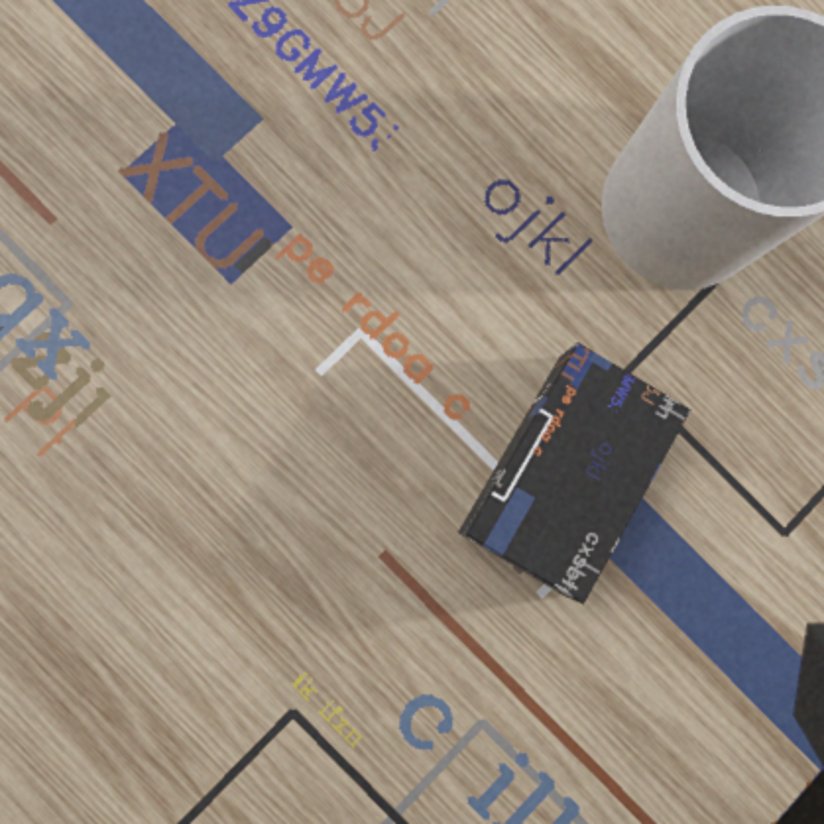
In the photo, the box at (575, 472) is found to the right of the gripper.
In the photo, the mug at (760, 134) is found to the right of the gripper.
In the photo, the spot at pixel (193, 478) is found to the left of the gripper.
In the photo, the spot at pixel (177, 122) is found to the left of the gripper.
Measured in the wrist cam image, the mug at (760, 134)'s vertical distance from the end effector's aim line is 4.1 cm up.
